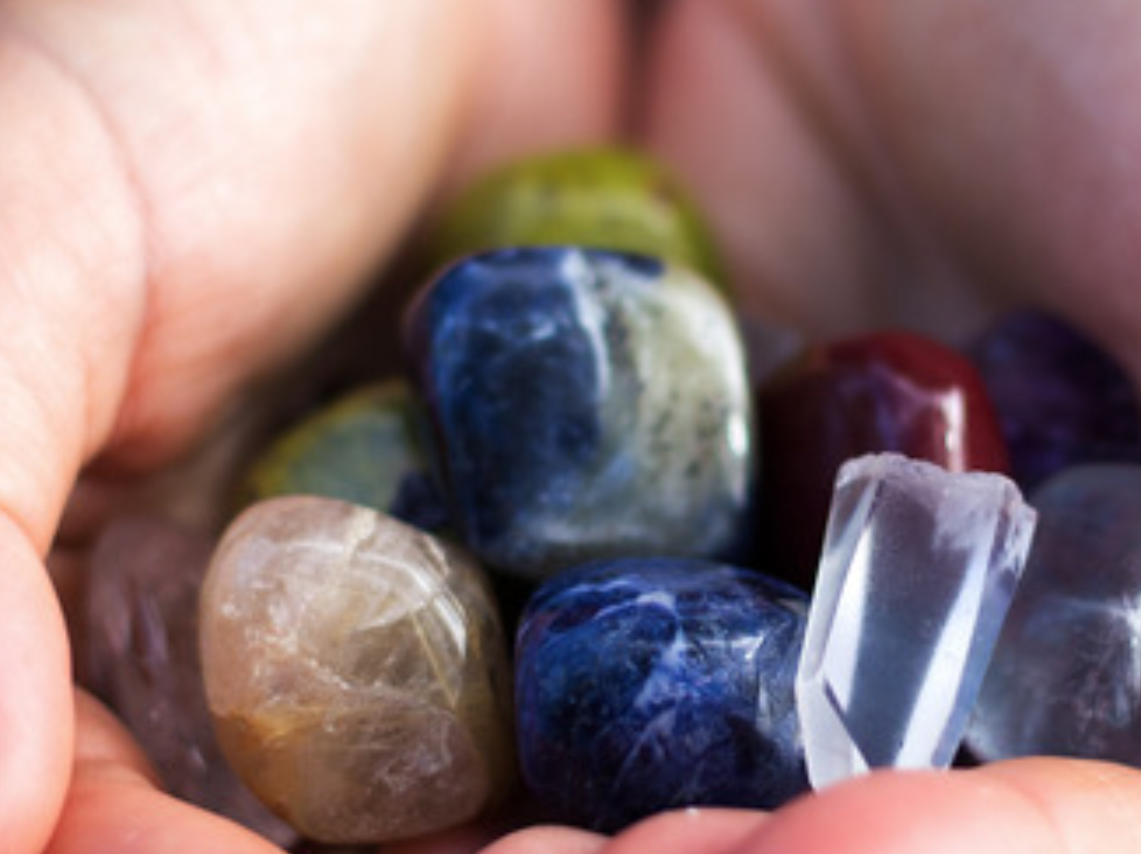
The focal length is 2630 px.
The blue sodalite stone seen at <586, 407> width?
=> 0.027 m
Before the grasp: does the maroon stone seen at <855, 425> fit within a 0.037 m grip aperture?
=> yes
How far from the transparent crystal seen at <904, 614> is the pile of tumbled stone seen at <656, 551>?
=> 0.027 m
